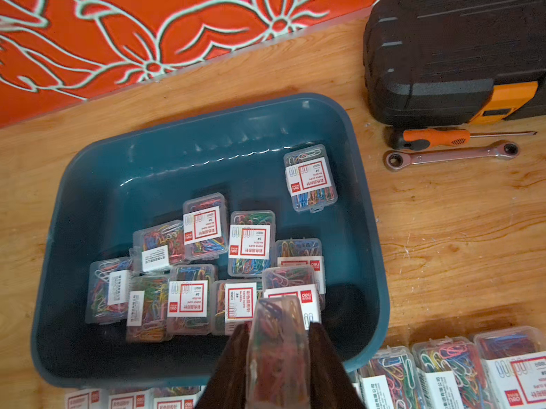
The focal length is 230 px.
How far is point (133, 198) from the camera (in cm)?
34.5
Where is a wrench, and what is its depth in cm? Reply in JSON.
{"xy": [503, 149], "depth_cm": 26.2}
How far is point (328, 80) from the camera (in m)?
0.341
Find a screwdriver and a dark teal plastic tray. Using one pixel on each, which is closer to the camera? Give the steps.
Screwdriver: pixel (413, 139), depth ≈ 26.8 cm
Dark teal plastic tray: pixel (130, 178), depth ≈ 34.7 cm
Compare the depths: 26.8 < 34.7
Closer: screwdriver
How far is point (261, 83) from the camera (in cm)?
36.4
